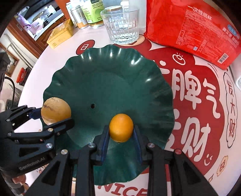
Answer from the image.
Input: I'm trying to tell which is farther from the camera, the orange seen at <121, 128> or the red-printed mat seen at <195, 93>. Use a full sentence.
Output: From the camera's viewpoint, the farther of the orange seen at <121, 128> and the red-printed mat seen at <195, 93> is the red-printed mat.
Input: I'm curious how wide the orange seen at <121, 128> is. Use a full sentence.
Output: In reality, the orange seen at <121, 128> is 3.0 centimetres wide.
